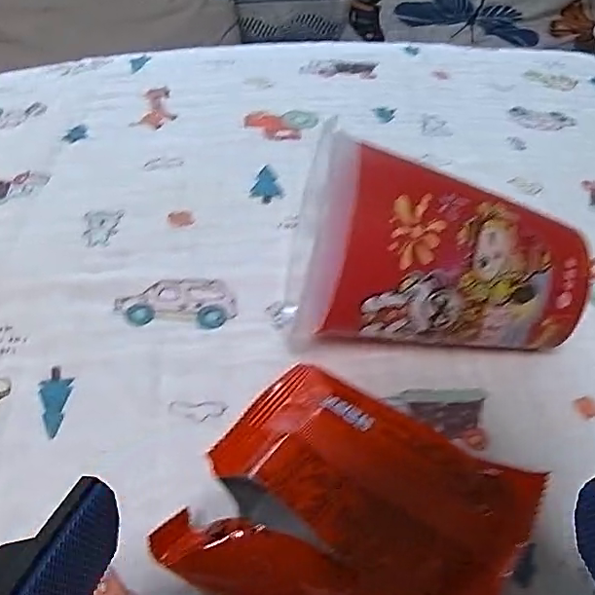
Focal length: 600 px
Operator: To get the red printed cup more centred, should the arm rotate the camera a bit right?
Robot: yes
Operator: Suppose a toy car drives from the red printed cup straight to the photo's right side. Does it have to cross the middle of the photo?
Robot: no
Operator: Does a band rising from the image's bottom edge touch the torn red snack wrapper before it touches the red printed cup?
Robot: yes
